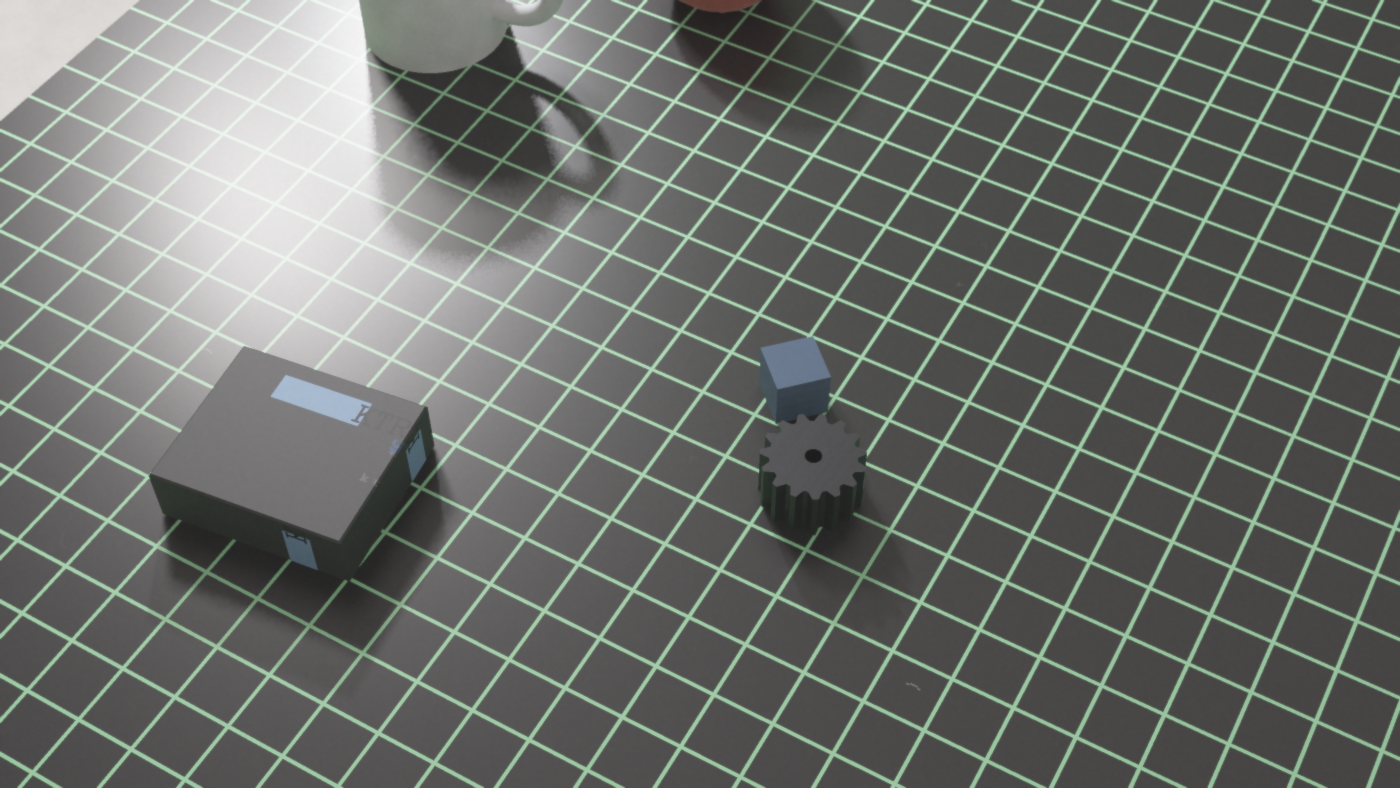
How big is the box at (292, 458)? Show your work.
Physical size ~ 8.7 cm
Edges: (188, 421), (400, 498)
Size in the image = sqrt((400 - 188)**2 + (498 - 421)**2) = 226 px
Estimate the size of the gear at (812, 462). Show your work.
Physical size ~ 4.4 cm
Edges: (808, 532), (815, 419)
Size in the image = sqrt((815 - 808)**2 + (532 - 419)**2) = 113 px
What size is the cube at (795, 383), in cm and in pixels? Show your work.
Physical size ~ 2.9 cm
Edges: (786, 342), (802, 413)
Size in the image = sqrt((802 - 786)**2 + (413 - 342)**2) = 73 px
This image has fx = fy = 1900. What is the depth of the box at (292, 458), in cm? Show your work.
Depth = focal length * physical size / size in the image = 1900 * 8.7 / 226 = 73.1 cm
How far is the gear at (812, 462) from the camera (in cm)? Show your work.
Depth = focal length * physical size / size in the image = 1900 * 4.4 / 113 = 74.0 cm
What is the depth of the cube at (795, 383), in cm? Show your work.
Depth = focal length * physical size / size in the image = 1900 * 2.9 / 73 = 75.5 cm
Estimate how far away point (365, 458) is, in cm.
72.2
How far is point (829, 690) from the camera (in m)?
0.690
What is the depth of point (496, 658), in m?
0.698
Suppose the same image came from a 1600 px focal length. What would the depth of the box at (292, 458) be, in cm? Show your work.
Depth = focal length * physical size / size in the image = 1600 * 8.7 / 226 = 61.6 cm
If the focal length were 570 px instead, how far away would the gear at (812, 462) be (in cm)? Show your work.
Depth = focal length * physical size / size in the image = 570 * 4.4 / 113 = 22.2 cm
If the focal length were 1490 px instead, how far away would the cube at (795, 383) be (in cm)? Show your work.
Depth = focal length * physical size / size in the image = 1490 * 2.9 / 73 = 59.2 cm
